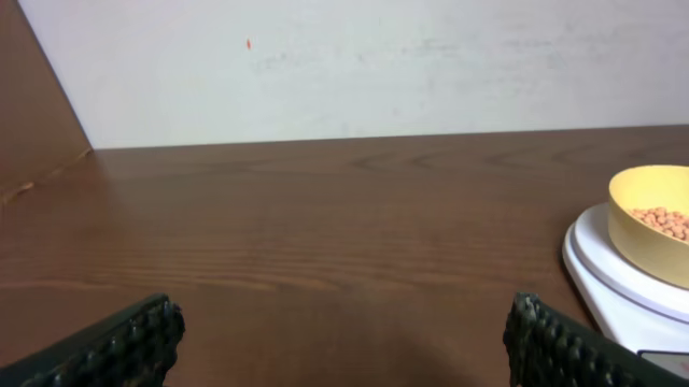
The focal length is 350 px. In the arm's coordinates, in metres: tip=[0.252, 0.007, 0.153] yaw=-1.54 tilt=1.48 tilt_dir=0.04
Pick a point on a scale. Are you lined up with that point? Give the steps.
Scale: at (637, 305)
Where the gripper would land if lowered vertically: below the picture
Gap right in the picture: about 0.201 m
Gap up in the picture: about 0.110 m
Picture right, in the arm's axes = (cos(yaw), sin(yaw)) = (cos(-1.54), sin(-1.54)) = (0.031, -1.000)
Picture up, in the arm's axes = (-sin(yaw), cos(yaw)) = (1.000, 0.031)
Move = gap right * picture right + gap up * picture up = 0.201 * (0.031, -1.000) + 0.110 * (1.000, 0.031) = (0.116, -0.198) m
Target = tip + move = (0.252, 0.007) + (0.116, -0.198) = (0.368, -0.191) m
Length of the move = sqrt(0.116^2 + (-0.198)^2) = 0.229 m
Lined up (within 0.02 m)? 0.229 >= 0.02, so no
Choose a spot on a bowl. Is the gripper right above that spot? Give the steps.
Bowl: at (649, 186)
Where the gripper would land if lowered vertically: below the picture
Gap right in the picture: about 0.256 m
Gap up in the picture: about 0.197 m
Picture right, in the arm's axes = (cos(yaw), sin(yaw)) = (cos(-1.54), sin(-1.54)) = (0.031, -1.000)
Picture up, in the arm's axes = (-sin(yaw), cos(yaw)) = (1.000, 0.031)
Move = gap right * picture right + gap up * picture up = 0.256 * (0.031, -1.000) + 0.197 * (1.000, 0.031) = (0.205, -0.250) m
Target = tip + move = (0.252, 0.007) + (0.205, -0.250) = (0.457, -0.243) m
Length of the move = sqrt(0.205^2 + (-0.250)^2) = 0.323 m
Lined up (within 0.02 m)? 0.323 >= 0.02, so no
